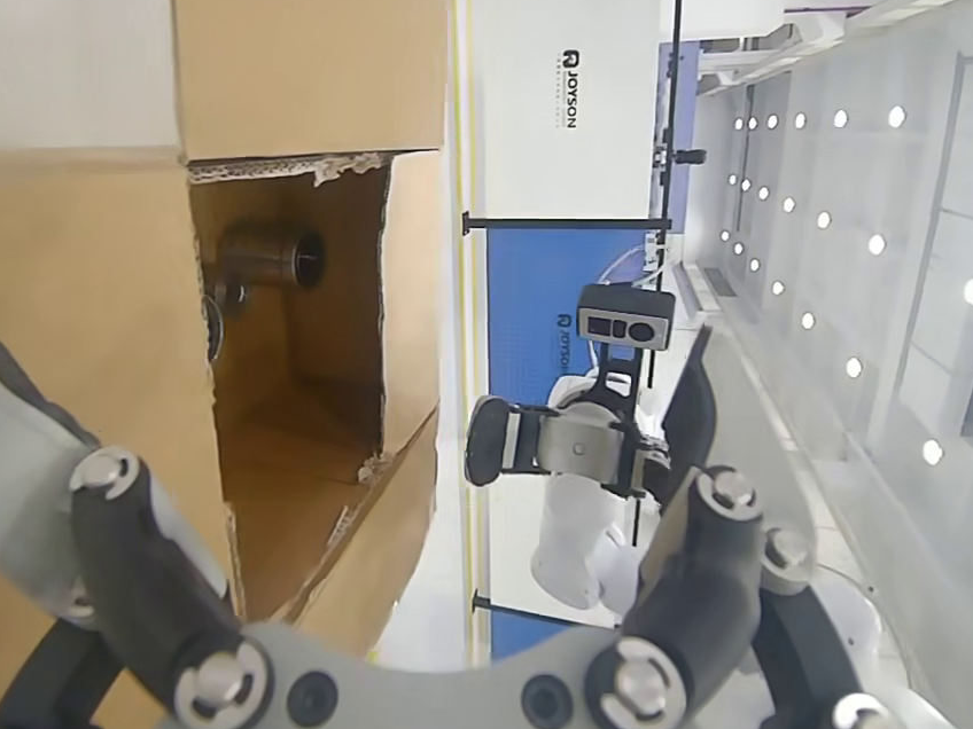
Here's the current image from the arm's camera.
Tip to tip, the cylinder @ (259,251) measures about 7.9 centimeters.
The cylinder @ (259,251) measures 4.9 centimeters across.
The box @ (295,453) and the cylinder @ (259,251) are 15.6 centimeters apart.
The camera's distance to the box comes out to 42.1 centimeters.
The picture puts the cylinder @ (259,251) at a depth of 41.6 centimeters.
